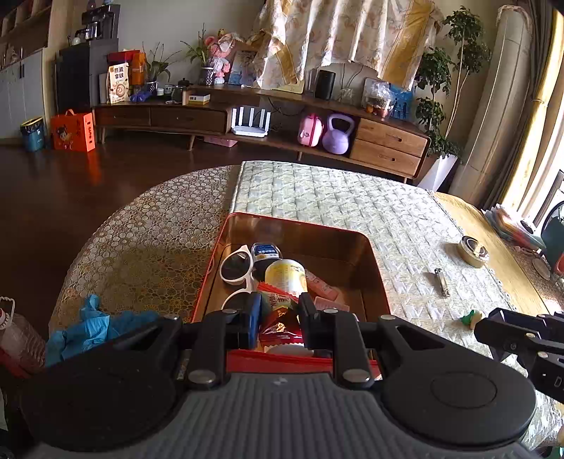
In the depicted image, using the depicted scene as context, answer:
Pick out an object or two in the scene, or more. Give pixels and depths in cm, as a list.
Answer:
- floor (69, 183): 127.2 cm

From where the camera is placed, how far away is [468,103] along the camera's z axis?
1386 millimetres

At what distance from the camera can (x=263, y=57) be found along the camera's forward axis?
1465 millimetres

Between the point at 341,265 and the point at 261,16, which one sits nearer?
the point at 341,265

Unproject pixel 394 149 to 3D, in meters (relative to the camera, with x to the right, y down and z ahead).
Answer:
(0.767, -0.569, 1.569)

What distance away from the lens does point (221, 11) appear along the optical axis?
4.437 feet

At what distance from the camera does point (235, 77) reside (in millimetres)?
1652

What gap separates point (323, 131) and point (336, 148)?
14.5 cm

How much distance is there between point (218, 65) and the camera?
60.89 inches

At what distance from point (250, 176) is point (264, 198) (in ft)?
0.26

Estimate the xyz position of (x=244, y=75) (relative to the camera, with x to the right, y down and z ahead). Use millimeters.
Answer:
(-247, -1142, 1637)

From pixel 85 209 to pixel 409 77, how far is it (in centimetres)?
213.2

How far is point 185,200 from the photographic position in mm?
447

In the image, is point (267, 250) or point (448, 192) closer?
point (267, 250)

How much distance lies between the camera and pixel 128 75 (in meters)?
1.59

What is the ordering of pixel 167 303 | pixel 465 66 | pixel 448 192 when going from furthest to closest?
1. pixel 448 192
2. pixel 465 66
3. pixel 167 303

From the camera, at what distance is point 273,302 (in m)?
0.13

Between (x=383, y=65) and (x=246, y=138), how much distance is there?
42.69 inches
